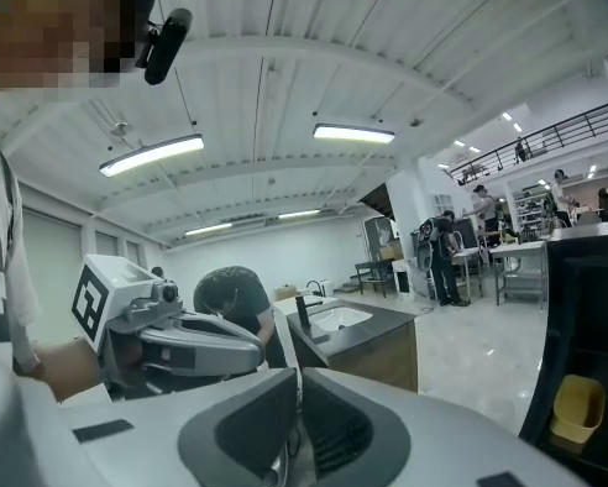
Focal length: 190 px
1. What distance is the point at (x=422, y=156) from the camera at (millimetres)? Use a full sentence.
The camera sees the point at (x=422, y=156) at a depth of 3222 mm.
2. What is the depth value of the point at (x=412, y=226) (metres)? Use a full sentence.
In camera coordinates, the point at (x=412, y=226) has a depth of 3.539 m.
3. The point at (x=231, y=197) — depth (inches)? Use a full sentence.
From the lens, the point at (x=231, y=197) is about 143.8 in away.
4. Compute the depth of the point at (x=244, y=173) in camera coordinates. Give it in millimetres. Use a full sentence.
The range from the camera to the point at (x=244, y=173) is 2799 mm.
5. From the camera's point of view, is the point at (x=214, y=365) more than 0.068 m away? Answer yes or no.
yes
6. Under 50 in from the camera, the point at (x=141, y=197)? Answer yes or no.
no
